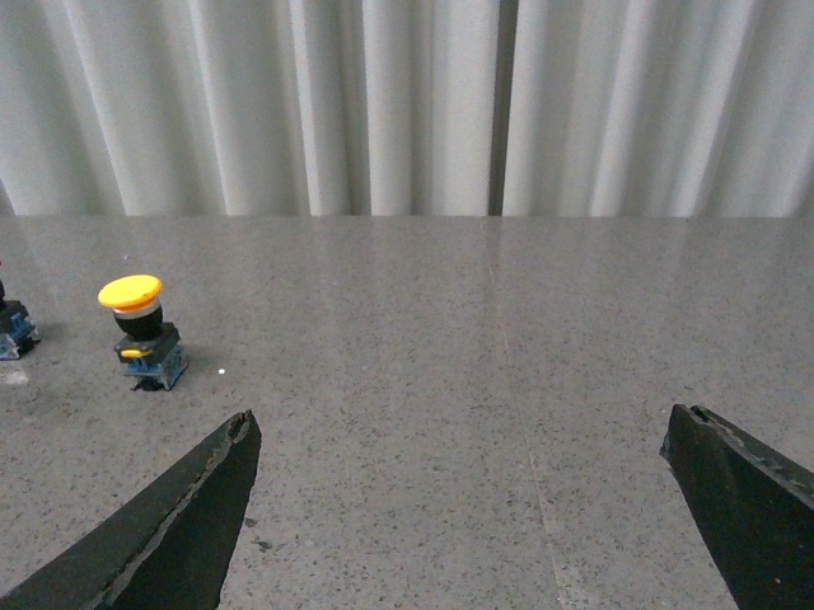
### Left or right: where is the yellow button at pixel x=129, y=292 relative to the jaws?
left

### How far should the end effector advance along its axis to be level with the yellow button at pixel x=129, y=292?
21.5 cm

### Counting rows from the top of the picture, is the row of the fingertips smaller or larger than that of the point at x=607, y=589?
smaller

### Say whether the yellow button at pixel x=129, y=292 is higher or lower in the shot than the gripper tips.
higher

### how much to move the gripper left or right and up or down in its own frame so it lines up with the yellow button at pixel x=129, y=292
left 19.1 cm, down 8.5 cm

